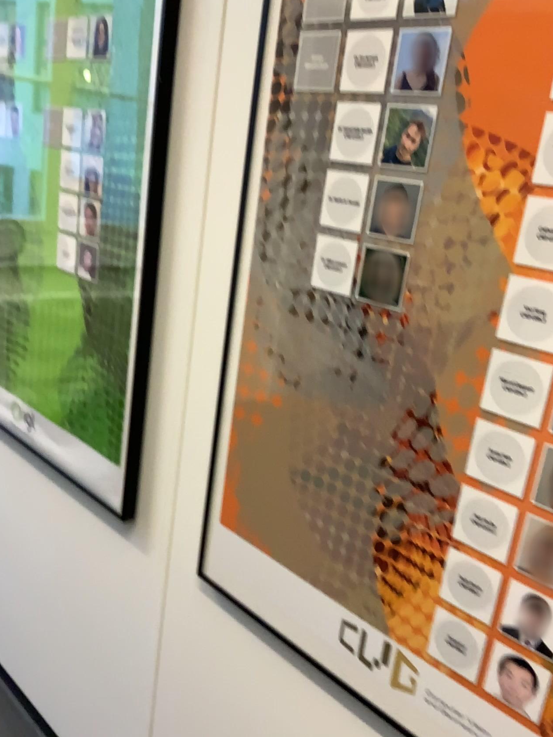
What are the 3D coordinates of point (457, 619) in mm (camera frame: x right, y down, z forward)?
(233, 324, 918)

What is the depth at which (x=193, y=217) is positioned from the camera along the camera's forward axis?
1.22 meters

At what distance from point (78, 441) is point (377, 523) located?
0.81 metres

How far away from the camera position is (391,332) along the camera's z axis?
94 cm

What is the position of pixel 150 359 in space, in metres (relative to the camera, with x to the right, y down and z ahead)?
(-0.24, -0.02, 1.36)

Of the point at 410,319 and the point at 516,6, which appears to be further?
the point at 410,319

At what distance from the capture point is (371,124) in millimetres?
923

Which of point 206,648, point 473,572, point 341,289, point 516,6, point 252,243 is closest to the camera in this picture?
point 516,6

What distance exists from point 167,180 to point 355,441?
0.60m

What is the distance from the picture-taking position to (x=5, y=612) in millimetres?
2025

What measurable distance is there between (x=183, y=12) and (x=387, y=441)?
0.79 metres

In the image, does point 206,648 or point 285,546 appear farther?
point 206,648

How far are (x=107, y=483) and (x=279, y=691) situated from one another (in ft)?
1.80

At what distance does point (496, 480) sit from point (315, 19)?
2.17 ft

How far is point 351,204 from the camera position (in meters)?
0.96

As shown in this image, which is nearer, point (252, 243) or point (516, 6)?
point (516, 6)

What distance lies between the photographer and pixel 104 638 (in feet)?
5.32

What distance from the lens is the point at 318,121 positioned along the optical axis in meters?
0.98

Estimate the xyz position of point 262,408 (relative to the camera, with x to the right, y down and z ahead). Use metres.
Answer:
(-0.02, 0.06, 1.13)

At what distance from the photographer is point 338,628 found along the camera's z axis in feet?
3.50

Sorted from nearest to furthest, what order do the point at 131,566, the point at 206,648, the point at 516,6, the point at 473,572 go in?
the point at 516,6, the point at 473,572, the point at 206,648, the point at 131,566

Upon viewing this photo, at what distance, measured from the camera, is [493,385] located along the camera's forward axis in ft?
2.76

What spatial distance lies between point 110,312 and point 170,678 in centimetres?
75
